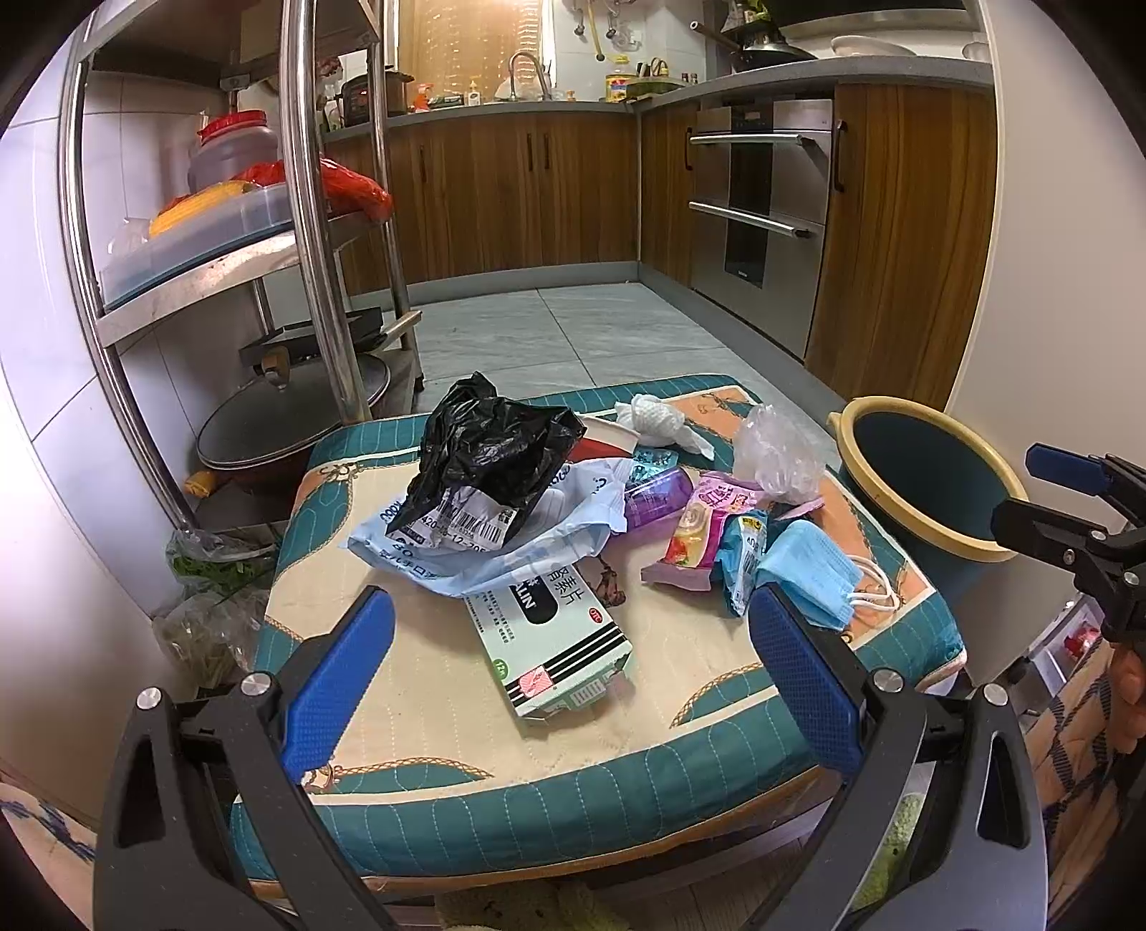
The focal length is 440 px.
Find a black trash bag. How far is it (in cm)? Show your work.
Position in the image: (487, 447)
Edge pixels: (458, 547), (515, 401)
Size in pixels = sqrt((515 - 458)^2 + (547 - 401)^2) = 157 px
Physical size ≈ 9.6 cm
Depth = focal length * physical size / size in pixels = 440 * 9.6 / 157 = 26.9 cm
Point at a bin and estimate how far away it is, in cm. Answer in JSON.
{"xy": [925, 473], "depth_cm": 43.3}
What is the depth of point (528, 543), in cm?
24.0
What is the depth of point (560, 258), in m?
1.62
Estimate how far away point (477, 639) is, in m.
0.26
